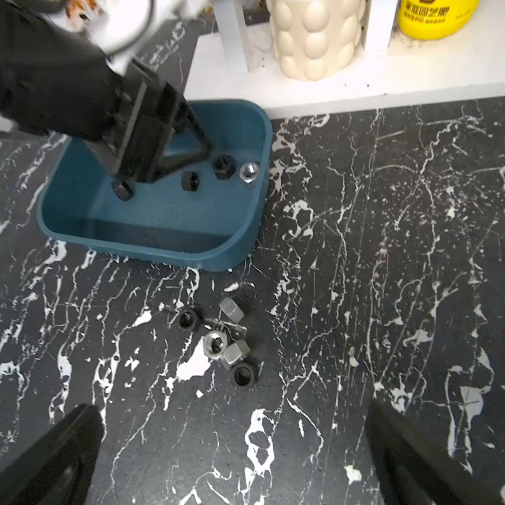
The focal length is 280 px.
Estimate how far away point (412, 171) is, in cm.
27.8
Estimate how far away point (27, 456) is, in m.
0.068
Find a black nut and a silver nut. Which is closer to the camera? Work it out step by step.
Black nut: at (225, 162), depth: about 32.6 cm
Silver nut: at (236, 351), depth: about 23.7 cm
Comparison: 23.7 < 32.6
Answer: silver nut
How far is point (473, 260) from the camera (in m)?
0.235
